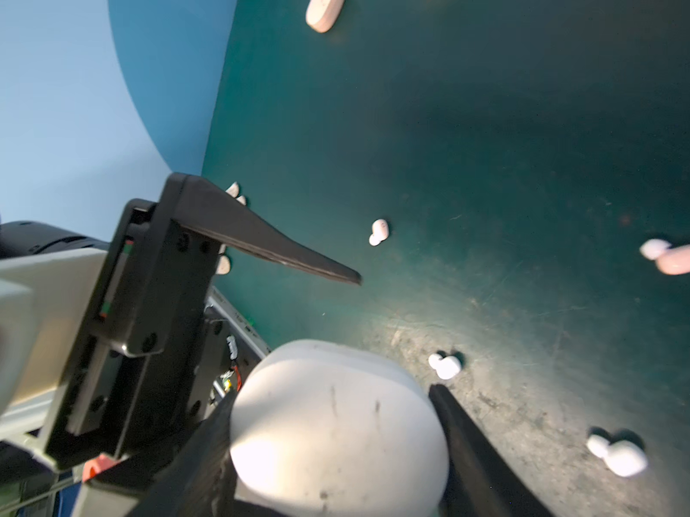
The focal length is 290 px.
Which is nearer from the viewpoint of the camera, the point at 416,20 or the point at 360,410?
the point at 360,410

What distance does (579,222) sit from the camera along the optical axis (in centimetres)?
22.4

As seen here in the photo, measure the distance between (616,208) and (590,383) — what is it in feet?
0.381

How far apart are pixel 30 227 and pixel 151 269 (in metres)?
0.117

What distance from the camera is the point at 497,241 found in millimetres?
257

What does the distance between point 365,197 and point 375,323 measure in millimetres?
135

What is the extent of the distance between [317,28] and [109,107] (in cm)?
42.1

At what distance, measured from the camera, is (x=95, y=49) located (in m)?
0.451

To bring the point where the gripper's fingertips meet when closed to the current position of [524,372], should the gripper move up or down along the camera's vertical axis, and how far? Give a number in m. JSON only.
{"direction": "down", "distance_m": 0.040}

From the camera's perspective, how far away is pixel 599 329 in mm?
219

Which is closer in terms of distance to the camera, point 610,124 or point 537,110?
point 610,124

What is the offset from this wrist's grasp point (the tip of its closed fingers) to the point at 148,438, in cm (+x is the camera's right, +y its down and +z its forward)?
(-7.5, 2.7, 2.3)

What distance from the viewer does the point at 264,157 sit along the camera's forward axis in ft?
1.526

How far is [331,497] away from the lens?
0.074 meters

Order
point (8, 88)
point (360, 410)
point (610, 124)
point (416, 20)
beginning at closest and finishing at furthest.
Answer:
point (360, 410)
point (610, 124)
point (416, 20)
point (8, 88)

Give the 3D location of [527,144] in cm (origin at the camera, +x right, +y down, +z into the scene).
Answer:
(14.9, -8.9, 24.3)

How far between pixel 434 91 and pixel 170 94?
534mm

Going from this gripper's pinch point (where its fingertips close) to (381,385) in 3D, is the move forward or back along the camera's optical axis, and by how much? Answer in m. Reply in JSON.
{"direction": "back", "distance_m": 0.024}

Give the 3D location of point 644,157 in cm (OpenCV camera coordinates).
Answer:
(20.0, -6.3, 20.3)

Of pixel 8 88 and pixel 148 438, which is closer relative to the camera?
pixel 148 438

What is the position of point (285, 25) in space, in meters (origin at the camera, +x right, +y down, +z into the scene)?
(-0.099, -0.357, 0.442)

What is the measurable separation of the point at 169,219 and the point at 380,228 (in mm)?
233

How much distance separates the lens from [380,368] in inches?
3.02

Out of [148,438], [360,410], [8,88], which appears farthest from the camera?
[8,88]

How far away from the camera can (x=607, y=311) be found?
21.7cm

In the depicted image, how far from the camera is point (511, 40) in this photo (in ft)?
0.816

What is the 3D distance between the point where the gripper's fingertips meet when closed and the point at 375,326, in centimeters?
23.7
